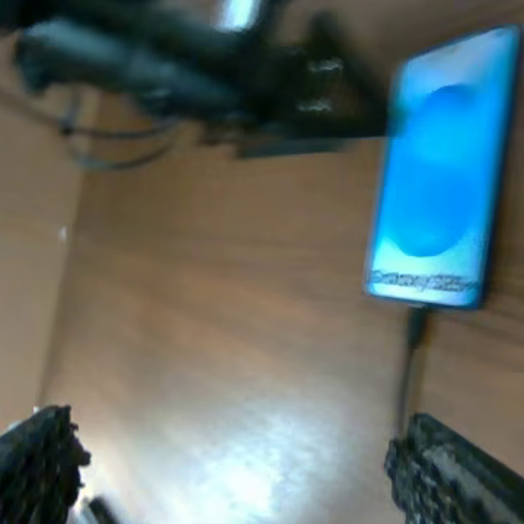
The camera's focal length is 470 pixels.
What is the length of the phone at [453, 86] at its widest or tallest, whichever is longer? 15.8 cm.
